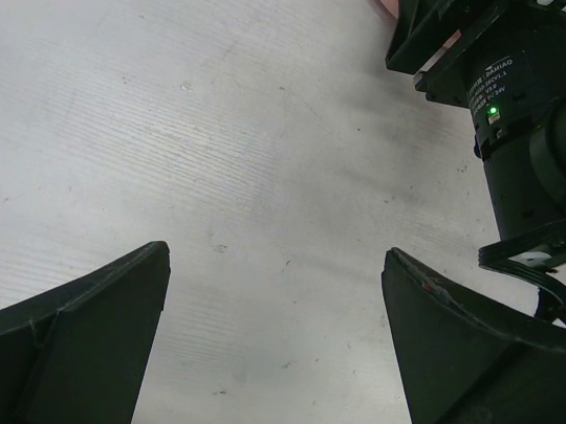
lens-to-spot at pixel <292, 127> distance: 317 millimeters
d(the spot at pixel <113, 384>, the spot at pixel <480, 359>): 87 millimeters
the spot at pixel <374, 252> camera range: 337 millimeters
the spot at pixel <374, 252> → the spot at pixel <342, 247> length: 29 millimeters
